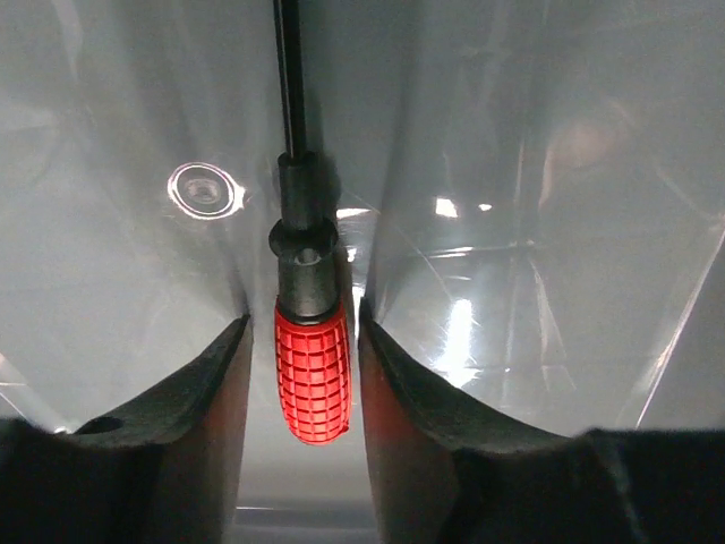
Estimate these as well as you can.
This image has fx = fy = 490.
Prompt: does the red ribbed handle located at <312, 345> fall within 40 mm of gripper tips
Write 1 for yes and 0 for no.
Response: 1

